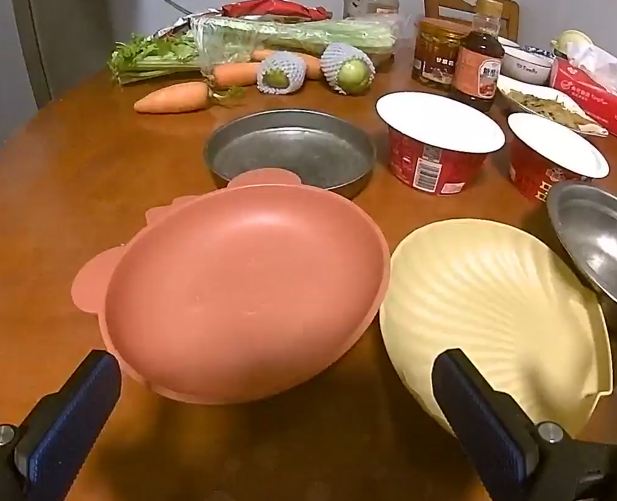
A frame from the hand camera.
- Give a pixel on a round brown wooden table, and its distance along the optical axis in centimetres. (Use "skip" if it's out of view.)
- column 36, row 196, 27.0 cm
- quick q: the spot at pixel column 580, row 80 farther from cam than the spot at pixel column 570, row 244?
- yes
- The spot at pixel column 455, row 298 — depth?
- Close to 20.6 cm.
